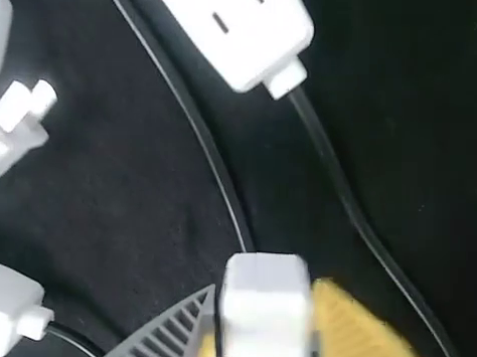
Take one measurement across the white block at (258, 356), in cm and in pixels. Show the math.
Physical size ≈ 2.2 cm
Edge pixels: (223, 356), (308, 356)
Size in pixels = 308 - 223 = 85 px
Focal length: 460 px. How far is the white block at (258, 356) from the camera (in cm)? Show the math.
Distance from the camera = focal length · physical size / size in pixels = 460 · 2.2 / 85 = 11.9 cm
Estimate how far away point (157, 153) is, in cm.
15.3
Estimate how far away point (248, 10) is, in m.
0.12
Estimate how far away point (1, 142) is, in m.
0.14
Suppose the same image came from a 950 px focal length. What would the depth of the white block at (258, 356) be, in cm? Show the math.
Distance from the camera = focal length · physical size / size in pixels = 950 · 2.2 / 85 = 24.6 cm
